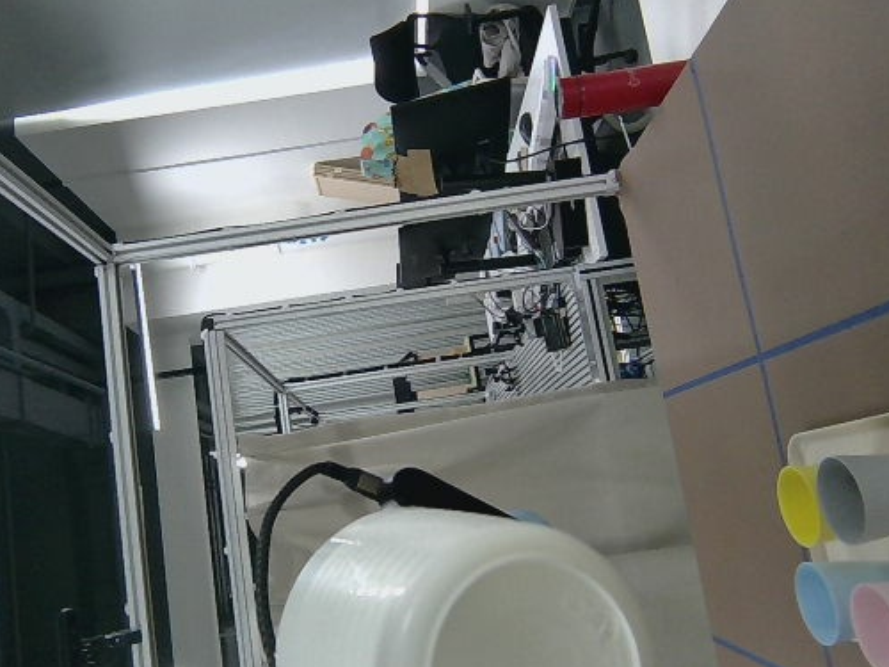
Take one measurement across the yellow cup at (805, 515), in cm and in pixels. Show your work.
True size ≈ 7.4 cm
Endpoints: (792, 466), (813, 545)
Size in pixels = √((813 − 792)² + (545 − 466)²) = 82 px
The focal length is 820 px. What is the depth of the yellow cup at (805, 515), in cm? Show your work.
Distance from the camera = focal length × true size / size in pixels = 820 × 7.4 / 82 = 74.0 cm
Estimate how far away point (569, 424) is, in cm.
194.6
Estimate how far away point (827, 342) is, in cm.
83.9
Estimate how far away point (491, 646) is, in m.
0.212
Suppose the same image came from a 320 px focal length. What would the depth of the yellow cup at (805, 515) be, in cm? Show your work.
Distance from the camera = focal length × true size / size in pixels = 320 × 7.4 / 82 = 28.9 cm
